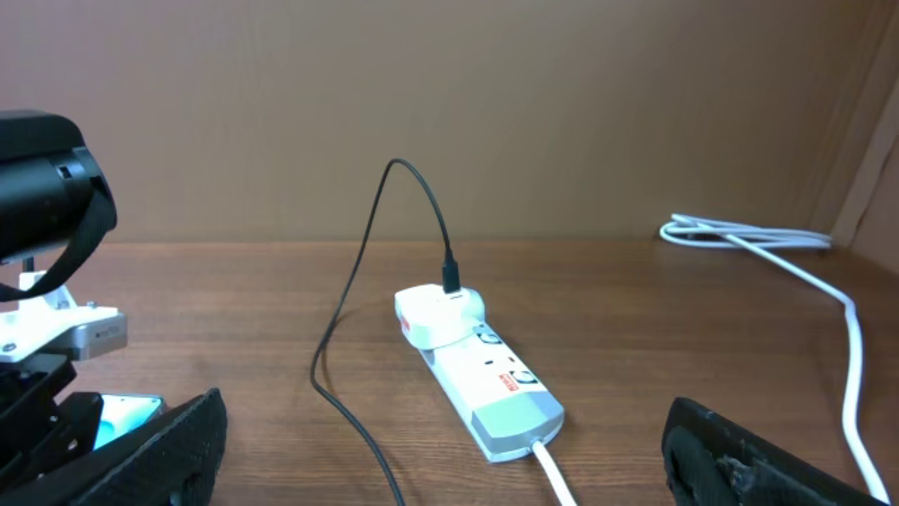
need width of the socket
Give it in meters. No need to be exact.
Roughly 0.07 m.

